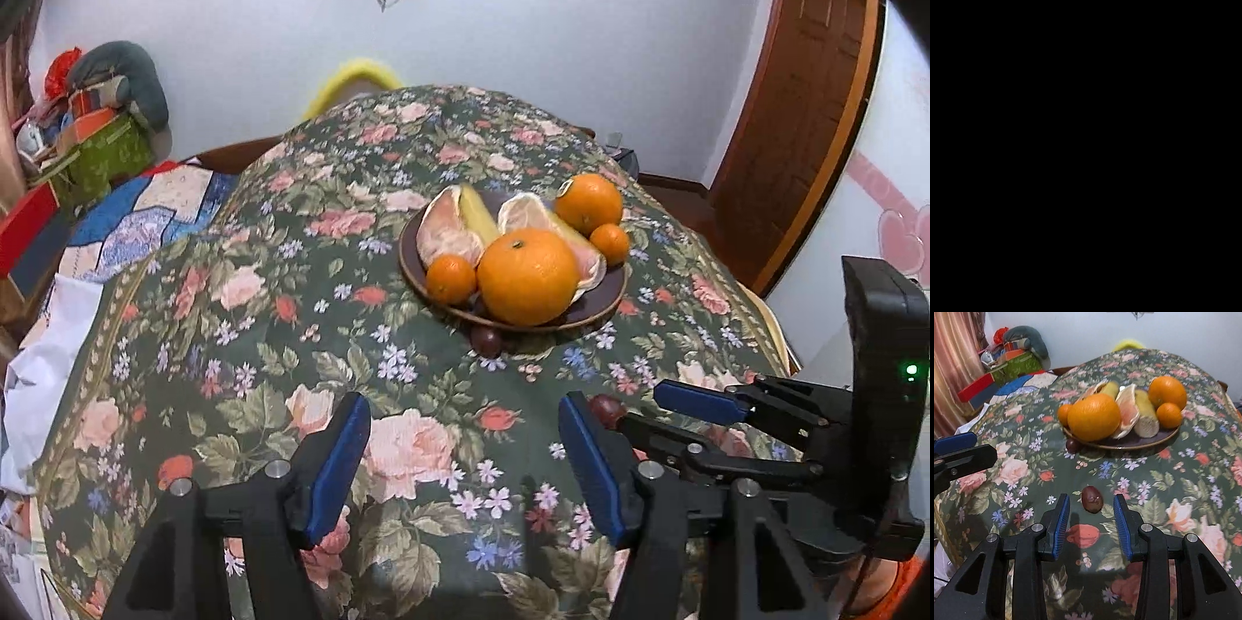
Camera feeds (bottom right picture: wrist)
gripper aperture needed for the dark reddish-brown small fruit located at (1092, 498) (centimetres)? 2.1 centimetres.
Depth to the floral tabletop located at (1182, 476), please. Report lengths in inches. 6.1 inches.
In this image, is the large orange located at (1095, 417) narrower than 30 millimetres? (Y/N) N.
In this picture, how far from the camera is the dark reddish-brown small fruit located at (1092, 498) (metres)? 0.147 metres.
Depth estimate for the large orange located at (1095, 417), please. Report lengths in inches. 6.4 inches.
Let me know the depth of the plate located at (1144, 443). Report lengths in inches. 7.0 inches.
